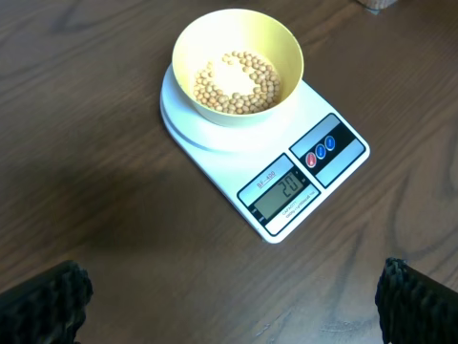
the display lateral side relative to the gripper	right
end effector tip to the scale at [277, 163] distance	223 millimetres
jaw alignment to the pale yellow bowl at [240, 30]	right by 5 millimetres / up by 64 millimetres
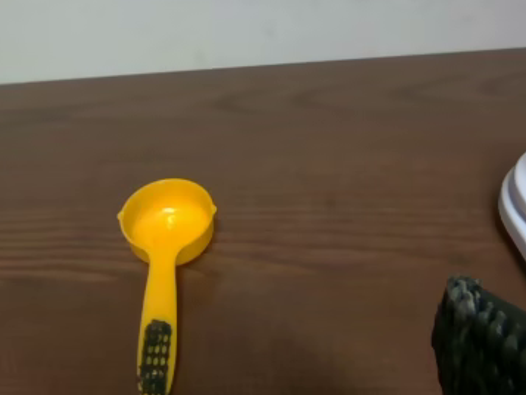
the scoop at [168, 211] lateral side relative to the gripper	left
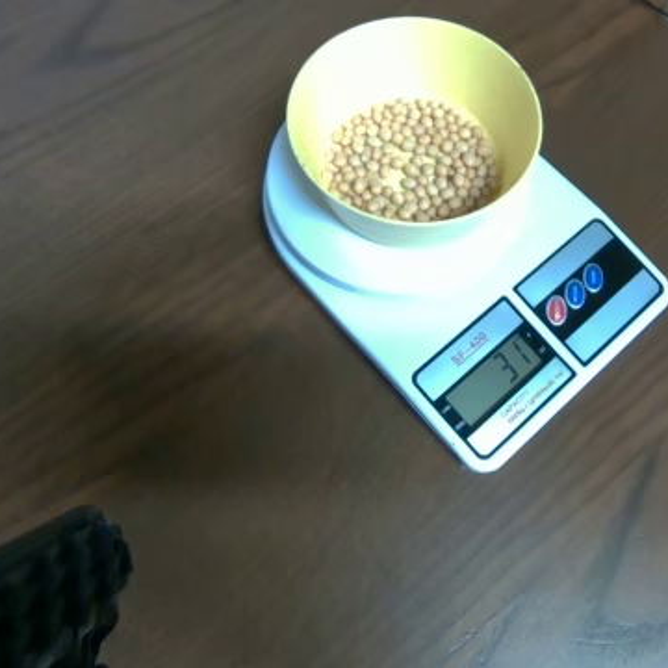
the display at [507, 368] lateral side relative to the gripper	right
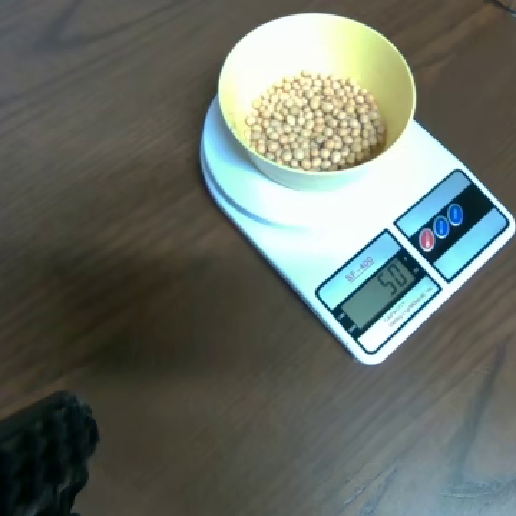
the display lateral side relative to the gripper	right
